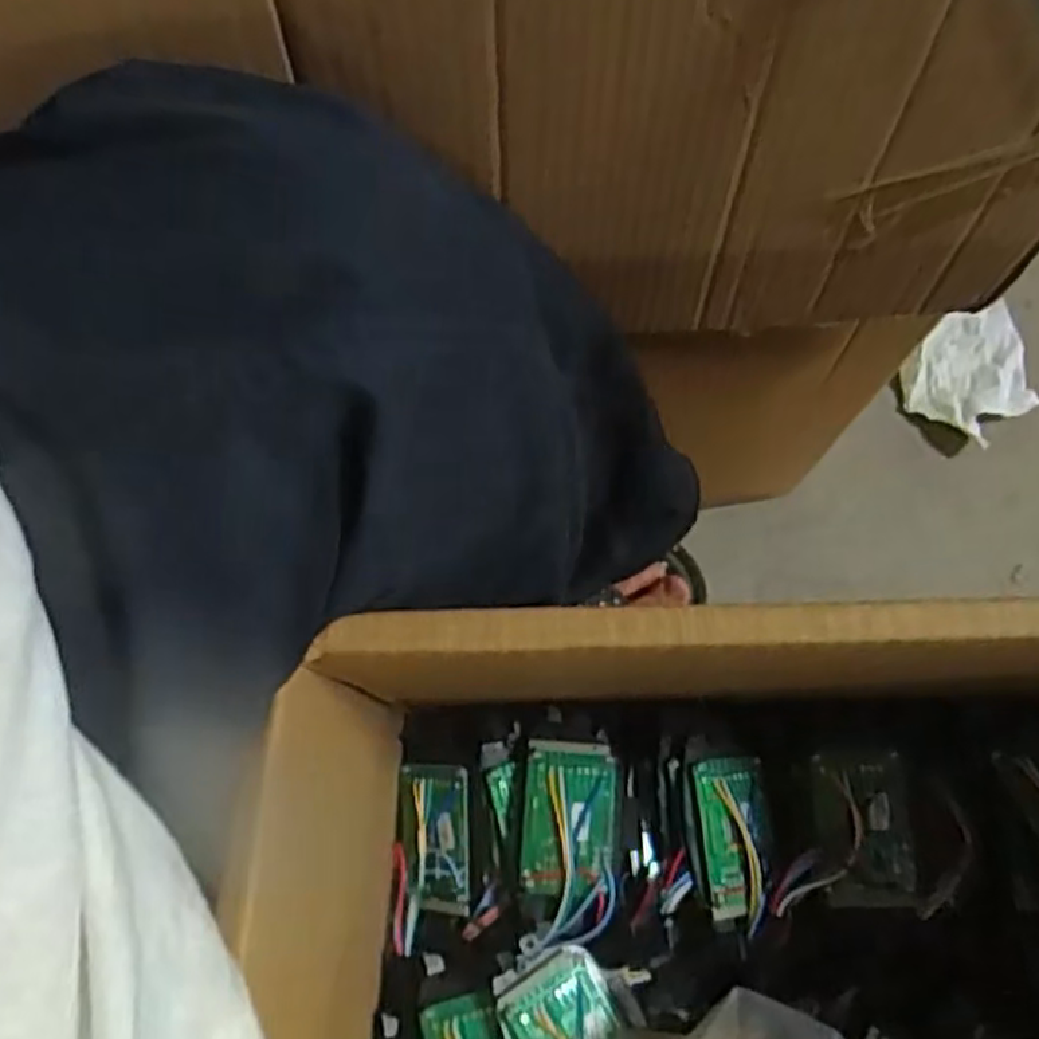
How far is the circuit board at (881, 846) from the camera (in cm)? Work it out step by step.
Opposite edges: (854, 748), (873, 907)
Actual size ≈ 8.4 cm
Size in the image = √((873 − 854)² + (907 − 748)²) = 160 px
Focal length ≈ 970 px
Depth = focal length × actual size / size in the image = 970 × 8.4 / 160 = 50.9 cm
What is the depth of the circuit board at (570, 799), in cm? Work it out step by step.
Opposite edges: (569, 741), (558, 897)
Actual size ≈ 8.7 cm
Size in the image = √((569 − 558)² + (897 − 741)²) = 156 px
Depth = focal length × actual size / size in the image = 970 × 8.7 / 156 = 54.1 cm
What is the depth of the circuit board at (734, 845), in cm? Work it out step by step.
Opposite edges: (727, 756), (749, 935)
Actual size ≈ 9.7 cm
Size in the image = √((749 − 727)² + (935 − 756)²) = 180 px
Depth = focal length × actual size / size in the image = 970 × 9.7 / 180 = 52.3 cm
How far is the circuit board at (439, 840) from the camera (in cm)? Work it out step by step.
Opposite edges: (434, 764), (434, 912)
Actual size ≈ 8.6 cm
Size in the image = 912 − 764 = 148 px
Depth = focal length × actual size / size in the image = 970 × 8.6 / 148 = 56.4 cm
